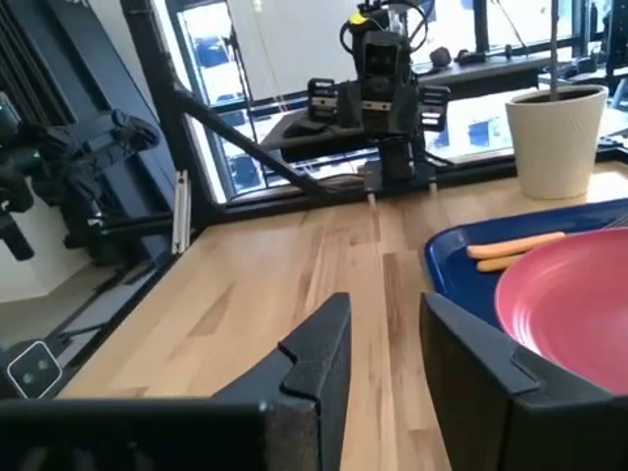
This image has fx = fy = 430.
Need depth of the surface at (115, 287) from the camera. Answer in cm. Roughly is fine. around 302 centimetres
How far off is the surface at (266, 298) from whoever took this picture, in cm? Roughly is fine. around 50 centimetres
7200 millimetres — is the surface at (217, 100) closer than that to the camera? yep
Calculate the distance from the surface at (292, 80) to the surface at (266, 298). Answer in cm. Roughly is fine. around 301 centimetres
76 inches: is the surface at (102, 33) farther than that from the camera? yep
